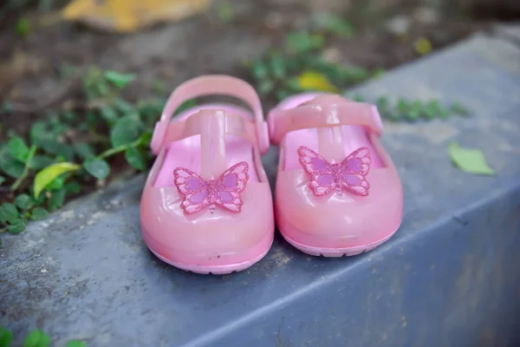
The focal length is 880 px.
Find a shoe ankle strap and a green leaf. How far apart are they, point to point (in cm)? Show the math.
Shoe ankle strap: at (207, 90), depth ≈ 47.3 cm
Green leaf: at (469, 160), depth ≈ 49.7 cm
Difference in the image plane ≈ 15.0 cm
Depth difference = 49.7 − 47.3 = 2.4 cm
Distance = √(difference in the image plane² + depth difference²) = √(15.0² + 2.4²) = 15.2 cm
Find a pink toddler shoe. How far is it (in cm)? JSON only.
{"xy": [210, 181], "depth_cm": 42.0}
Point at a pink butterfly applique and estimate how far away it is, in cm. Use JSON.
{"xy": [211, 188], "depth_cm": 41.7}
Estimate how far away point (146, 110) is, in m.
0.532
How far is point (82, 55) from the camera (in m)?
0.633
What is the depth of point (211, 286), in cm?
41.7
